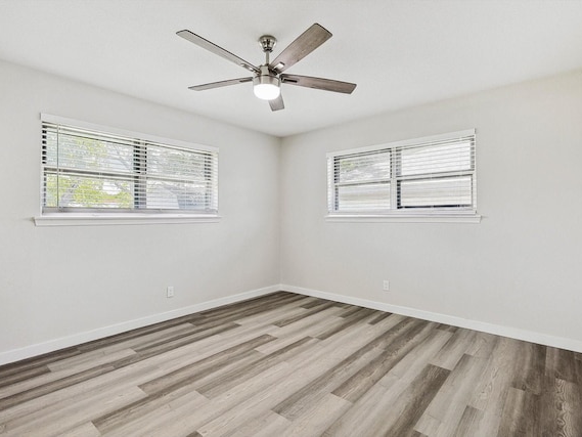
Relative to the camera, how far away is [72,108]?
3137mm

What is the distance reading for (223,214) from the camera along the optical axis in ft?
14.9

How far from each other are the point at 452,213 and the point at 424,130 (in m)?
1.05

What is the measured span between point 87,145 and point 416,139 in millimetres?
3654

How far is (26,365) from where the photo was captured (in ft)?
8.93

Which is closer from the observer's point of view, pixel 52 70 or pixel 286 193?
pixel 52 70

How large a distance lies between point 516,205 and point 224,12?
10.4ft

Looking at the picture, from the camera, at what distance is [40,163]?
295cm

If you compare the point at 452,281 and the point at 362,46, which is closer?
the point at 362,46

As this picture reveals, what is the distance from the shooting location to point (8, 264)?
2785 mm

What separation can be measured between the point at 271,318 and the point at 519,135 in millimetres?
3329

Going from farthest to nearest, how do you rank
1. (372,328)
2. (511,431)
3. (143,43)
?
1. (372,328)
2. (143,43)
3. (511,431)

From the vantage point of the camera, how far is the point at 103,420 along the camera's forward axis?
6.51 feet

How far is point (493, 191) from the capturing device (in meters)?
3.38

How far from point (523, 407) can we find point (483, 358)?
2.37 ft

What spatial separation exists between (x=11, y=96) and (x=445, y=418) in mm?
4161

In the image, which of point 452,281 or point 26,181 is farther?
point 452,281

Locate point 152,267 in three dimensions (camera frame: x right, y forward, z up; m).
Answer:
(-1.61, 3.75, -0.57)

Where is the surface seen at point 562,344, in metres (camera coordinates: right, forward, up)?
(2.54, 3.00, -1.18)

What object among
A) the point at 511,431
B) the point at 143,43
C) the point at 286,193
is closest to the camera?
the point at 511,431

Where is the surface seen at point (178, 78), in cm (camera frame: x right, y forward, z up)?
(-108, 309, 134)

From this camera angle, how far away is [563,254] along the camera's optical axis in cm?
301

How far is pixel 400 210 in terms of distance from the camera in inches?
162
